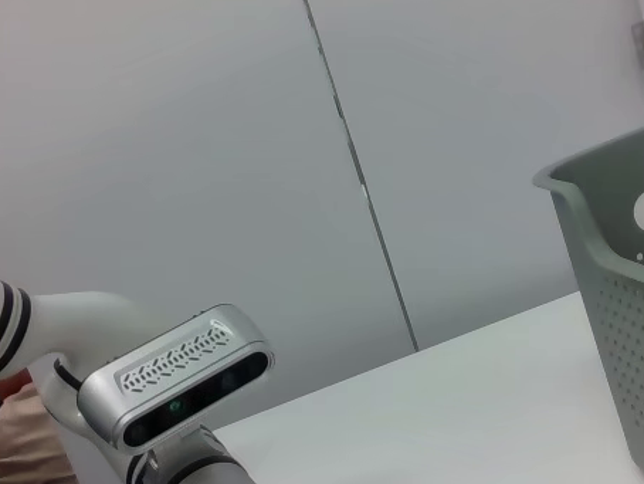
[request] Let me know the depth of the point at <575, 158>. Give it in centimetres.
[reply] It's about 53.1 cm away.
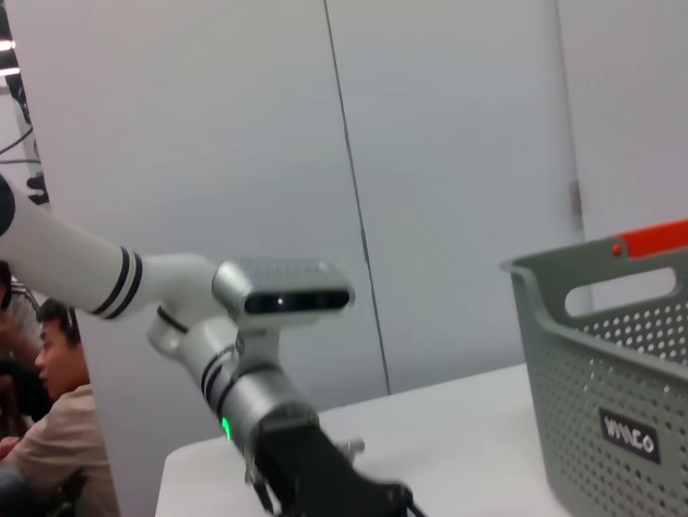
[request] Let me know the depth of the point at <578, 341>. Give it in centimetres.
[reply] It's about 43.4 cm away.
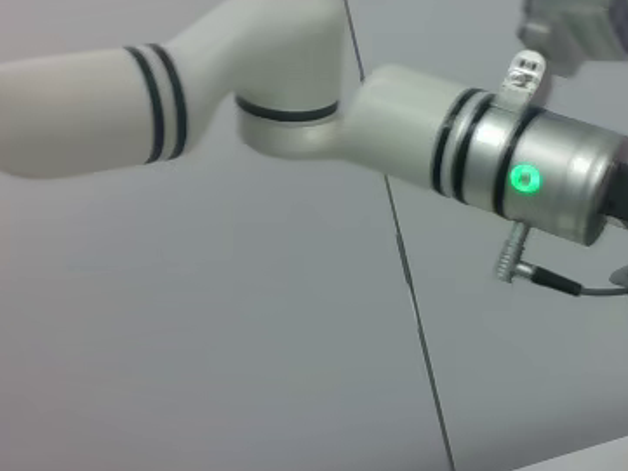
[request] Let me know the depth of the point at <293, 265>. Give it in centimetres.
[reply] It's about 91.3 cm away.
